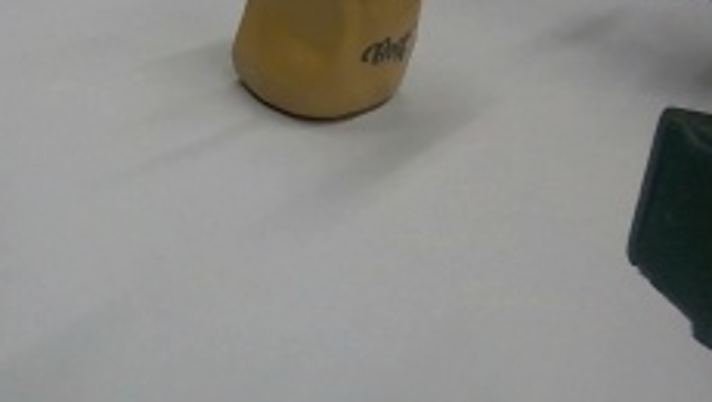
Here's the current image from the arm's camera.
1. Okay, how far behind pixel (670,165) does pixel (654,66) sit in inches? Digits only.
14.3
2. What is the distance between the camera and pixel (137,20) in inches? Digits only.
14.0
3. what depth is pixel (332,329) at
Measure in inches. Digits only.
7.8
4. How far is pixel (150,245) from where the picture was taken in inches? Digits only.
8.3
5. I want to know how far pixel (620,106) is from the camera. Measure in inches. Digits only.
14.9
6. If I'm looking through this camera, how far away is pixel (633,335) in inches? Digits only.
8.9
